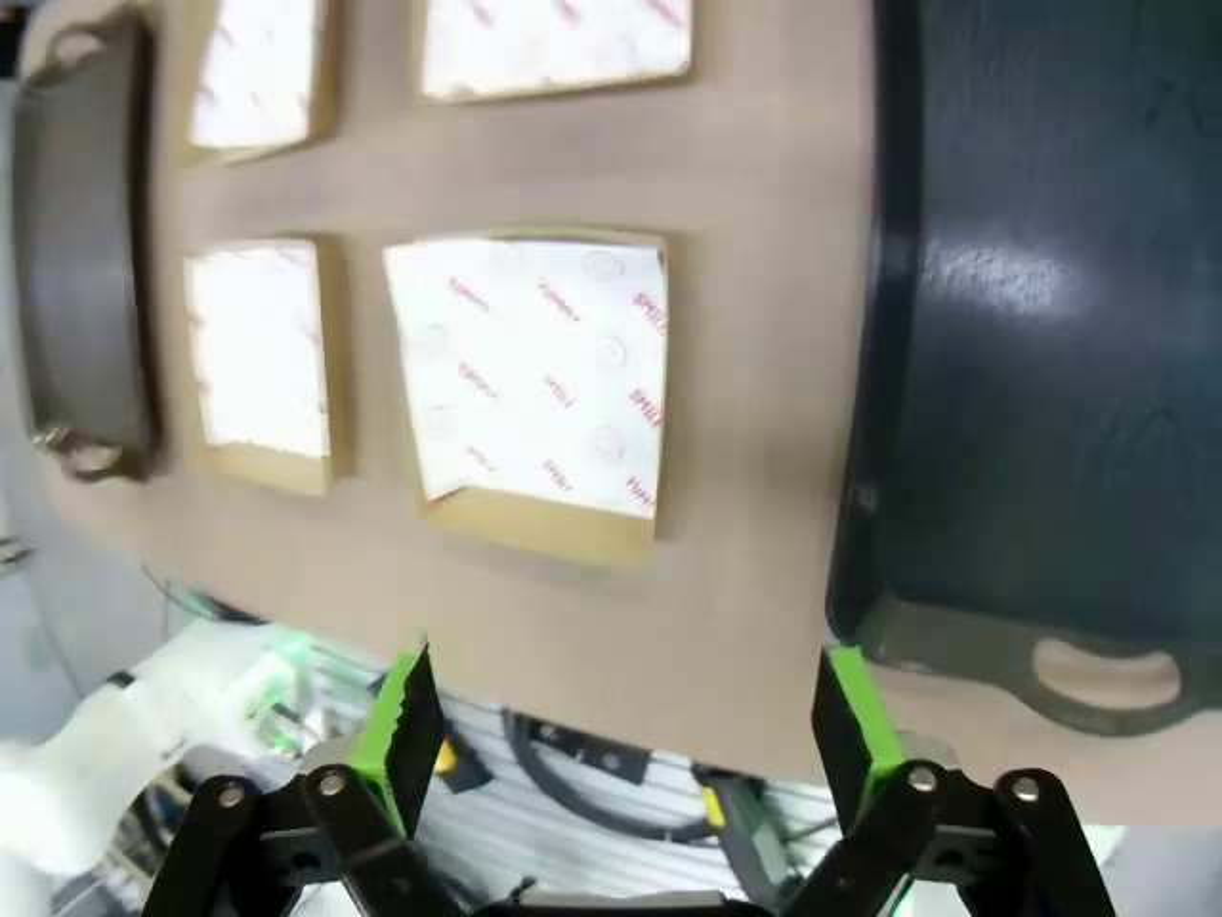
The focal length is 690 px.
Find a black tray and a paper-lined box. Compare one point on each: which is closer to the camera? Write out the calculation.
Black tray: pixel (1039, 342), depth ≈ 23.4 cm
Paper-lined box: pixel (543, 390), depth ≈ 33.0 cm
Compare the depths: 23.4 < 33.0
Answer: black tray
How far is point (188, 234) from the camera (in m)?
0.396
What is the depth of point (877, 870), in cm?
7.8
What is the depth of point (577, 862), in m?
0.655
